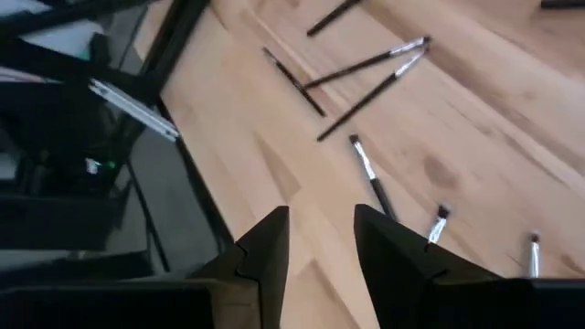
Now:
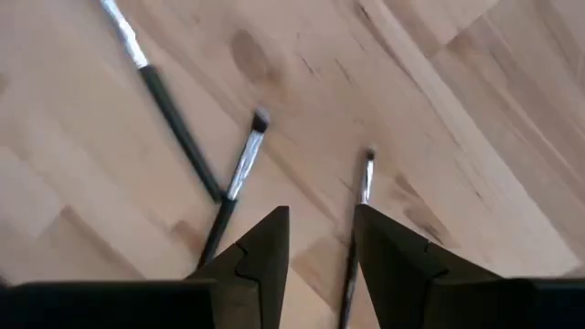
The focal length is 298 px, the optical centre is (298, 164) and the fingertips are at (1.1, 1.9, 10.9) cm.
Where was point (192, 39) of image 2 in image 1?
[400, 164]
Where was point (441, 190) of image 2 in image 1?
out of view
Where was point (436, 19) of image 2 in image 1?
[572, 141]
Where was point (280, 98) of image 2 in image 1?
[458, 196]
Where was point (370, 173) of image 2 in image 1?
[536, 252]
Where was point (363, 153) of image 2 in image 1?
[527, 237]
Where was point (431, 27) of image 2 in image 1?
[568, 146]
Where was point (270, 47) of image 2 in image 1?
[450, 166]
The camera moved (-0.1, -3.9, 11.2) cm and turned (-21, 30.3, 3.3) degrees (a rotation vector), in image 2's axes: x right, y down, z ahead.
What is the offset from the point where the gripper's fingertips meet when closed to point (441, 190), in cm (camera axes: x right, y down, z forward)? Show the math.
In image 1: out of view, so can't triangulate
Estimated depth: about 16.0 cm
Right of the camera = (x - centre x) * depth / focal length = (441 - 298) * 16.0 / 298 = 7.7 cm
Down from the camera = (y - centre y) * depth / focal length = (190 - 164) * 16.0 / 298 = 1.4 cm
From the fingertips = (right, down, depth) - fingertips = (7.7, 1.4, 16.0) - (1.1, 1.9, 10.9) = (6.6, -0.5, 5.1) cm
Is that point where the fingertips would close? no
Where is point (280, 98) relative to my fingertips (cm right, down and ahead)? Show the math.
In image 1: (458, 196)
Lens distortion: small, but the parallax is too slight for a reliable depth
Estimated depth: about 15.6 cm
Right of the camera = (x - centre x) * depth / focal length = (280 - 298) * 15.6 / 298 = -0.9 cm
Down from the camera = (y - centre y) * depth / focal length = (98 - 164) * 15.6 / 298 = -3.5 cm
From the fingertips = (right, down, depth) - fingertips = (-0.9, -3.5, 15.6) - (1.1, 1.9, 10.9) = (-2.0, -5.4, 4.7) cm
Is that point where the fingertips would close? no
